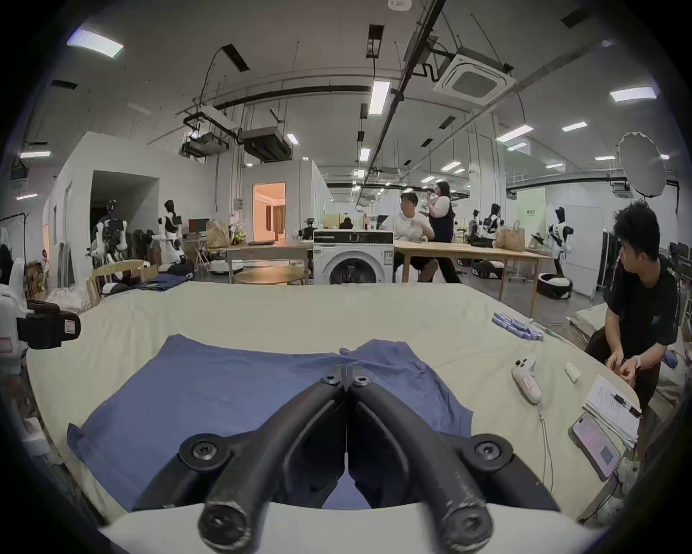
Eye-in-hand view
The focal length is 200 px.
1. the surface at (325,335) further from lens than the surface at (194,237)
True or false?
False
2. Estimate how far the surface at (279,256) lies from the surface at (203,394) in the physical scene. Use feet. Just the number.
4.6
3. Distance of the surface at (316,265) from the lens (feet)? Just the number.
4.8
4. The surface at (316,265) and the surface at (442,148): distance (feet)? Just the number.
26.2
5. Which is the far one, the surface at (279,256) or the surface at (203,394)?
surface at (279,256)
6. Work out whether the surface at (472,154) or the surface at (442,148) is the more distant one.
surface at (442,148)
